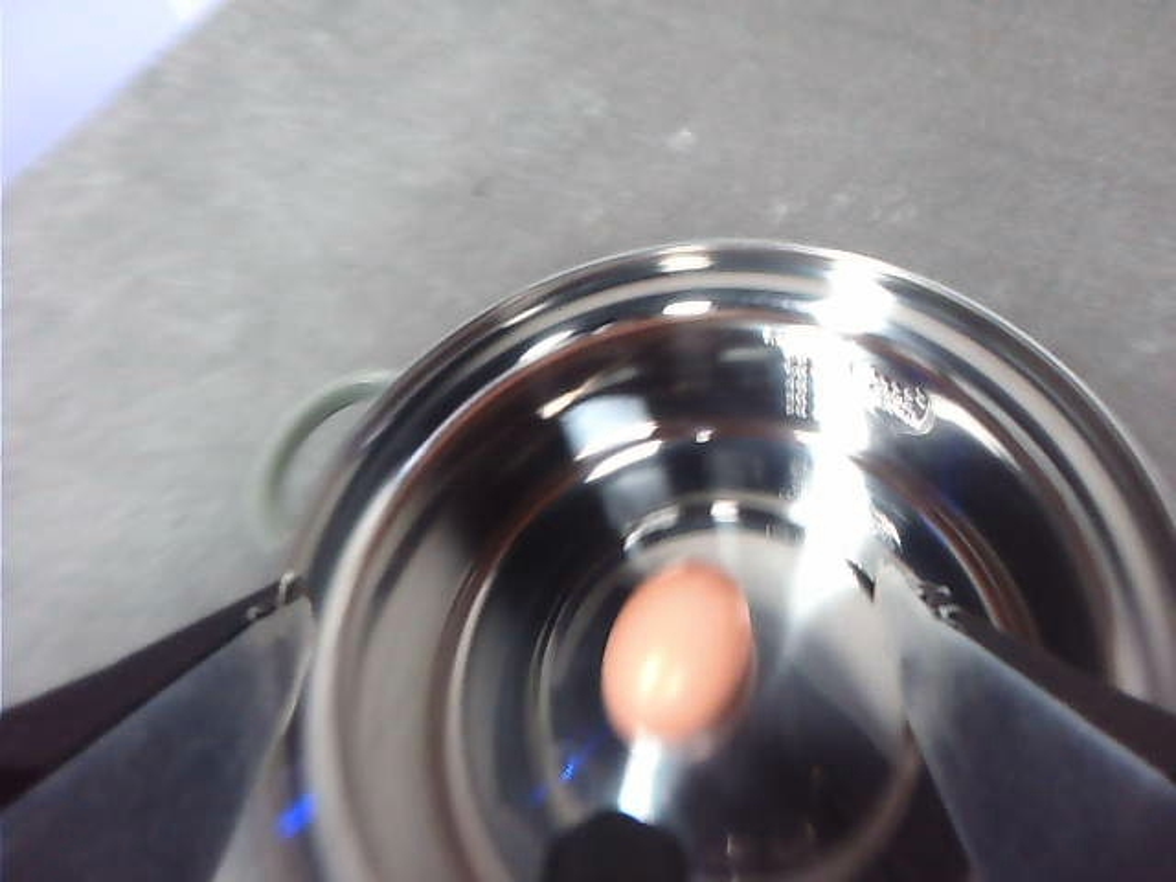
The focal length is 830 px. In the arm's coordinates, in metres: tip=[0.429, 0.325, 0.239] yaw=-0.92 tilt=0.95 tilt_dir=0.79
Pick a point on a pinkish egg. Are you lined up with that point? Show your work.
Pinkish egg: pixel (678, 651)
Spot straight below the gripper: (687, 782)
Offset right in the picture: about 0.002 m
Offset up in the picture: about 0.030 m
Picture right, in the arm's axes = (cos(yaw), sin(yaw)) = (cos(-0.92), sin(-0.92)) = (0.606, -0.796)
Picture up, in the arm's axes = (-sin(yaw), cos(yaw)) = (0.796, 0.606)
Move = offset right * picture right + offset up * picture up = 0.002 * (0.606, -0.796) + 0.030 * (0.796, 0.606) = (0.025, 0.017) m
New position = tip + move = (0.429, 0.325) + (0.025, 0.017) = (0.454, 0.342) m
Length of the move = sqrt(0.025^2 + 0.017^2) = 0.030 m
Lined up (within 0.02 m)? 0.030 >= 0.02, so no
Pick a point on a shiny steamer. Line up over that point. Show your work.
Shiny steamer: pixel (699, 258)
Spot straight below the gripper: (687, 782)
Offset right in the picture: about 0.018 m
Offset up in the picture: about 0.127 m
Picture right, in the arm's axes = (cos(yaw), sin(yaw)) = (cos(-0.92), sin(-0.92)) = (0.606, -0.796)
Picture up, in the arm's axes = (-sin(yaw), cos(yaw)) = (0.796, 0.606)
Move = offset right * picture right + offset up * picture up = 0.018 * (0.606, -0.796) + 0.127 * (0.796, 0.606) = (0.112, 0.063) m
New position = tip + move = (0.429, 0.325) + (0.112, 0.063) = (0.541, 0.388) m
Length of the move = sqrt(0.112^2 + 0.063^2) = 0.129 m
Lined up to begin with (within 0.02 m)? 0.129 >= 0.02, so no
